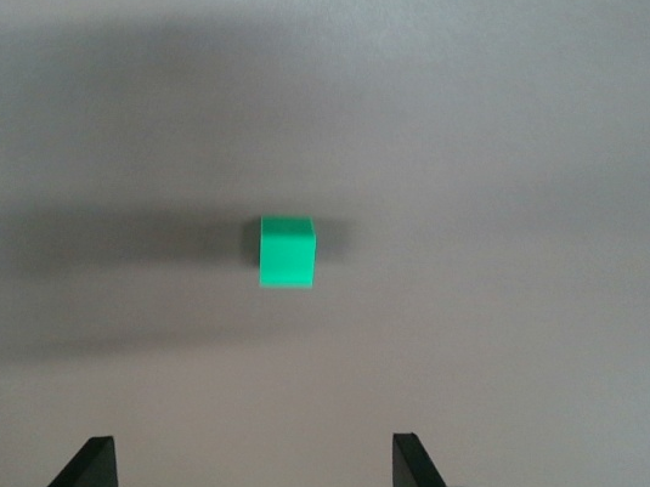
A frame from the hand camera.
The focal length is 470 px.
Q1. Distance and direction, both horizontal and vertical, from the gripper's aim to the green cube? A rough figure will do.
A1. 1cm right and 5cm up

